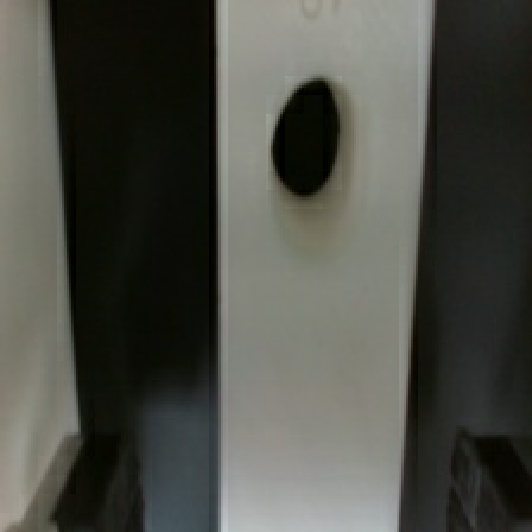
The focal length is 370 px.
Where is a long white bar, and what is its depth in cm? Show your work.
Pixel: (317, 295)
Edge pixels: (222, 266), (414, 266)
Span in the image = 414 - 222 = 192 px
Actual span ≈ 3.0 cm
Depth = focal length * actual span / span in the image = 370 * 3.0 / 192 = 5.8 cm
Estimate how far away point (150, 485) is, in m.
0.099
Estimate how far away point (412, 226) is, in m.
0.057
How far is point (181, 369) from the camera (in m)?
0.094
